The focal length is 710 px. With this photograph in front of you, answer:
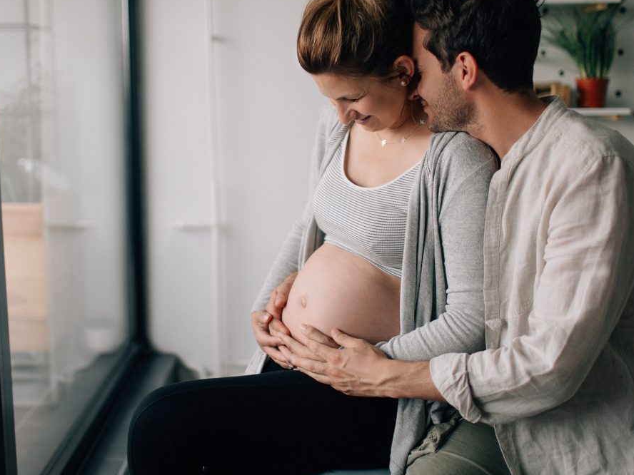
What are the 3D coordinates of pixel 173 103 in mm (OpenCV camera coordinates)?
(-565, -529, 2732)

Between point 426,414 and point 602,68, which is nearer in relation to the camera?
point 426,414

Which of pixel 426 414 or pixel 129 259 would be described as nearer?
pixel 426 414

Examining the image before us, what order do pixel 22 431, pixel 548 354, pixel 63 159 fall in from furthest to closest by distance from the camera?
1. pixel 63 159
2. pixel 22 431
3. pixel 548 354

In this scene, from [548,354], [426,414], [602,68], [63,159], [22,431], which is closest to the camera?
[548,354]

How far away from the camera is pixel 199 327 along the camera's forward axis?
9.53 feet

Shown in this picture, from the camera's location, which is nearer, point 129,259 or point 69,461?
point 69,461

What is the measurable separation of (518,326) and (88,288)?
5.00ft

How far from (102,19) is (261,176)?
0.84 m

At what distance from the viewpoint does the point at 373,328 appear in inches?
52.1

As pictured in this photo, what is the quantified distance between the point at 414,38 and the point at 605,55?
5.30ft

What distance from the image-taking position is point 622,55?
2658 millimetres

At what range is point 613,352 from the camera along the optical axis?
1.09 metres

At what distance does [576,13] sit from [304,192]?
1180 mm

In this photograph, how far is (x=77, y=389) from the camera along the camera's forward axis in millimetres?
2117

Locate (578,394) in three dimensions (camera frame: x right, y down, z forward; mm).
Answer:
(390, 234, 1092)

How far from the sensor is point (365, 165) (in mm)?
1412

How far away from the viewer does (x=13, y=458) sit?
1.44 meters

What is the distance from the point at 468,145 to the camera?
1.20m

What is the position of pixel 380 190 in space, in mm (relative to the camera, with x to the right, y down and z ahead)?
(118, -87, 1325)

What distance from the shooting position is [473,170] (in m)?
1.18

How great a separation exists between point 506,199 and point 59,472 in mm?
1389

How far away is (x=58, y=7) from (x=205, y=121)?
908 millimetres
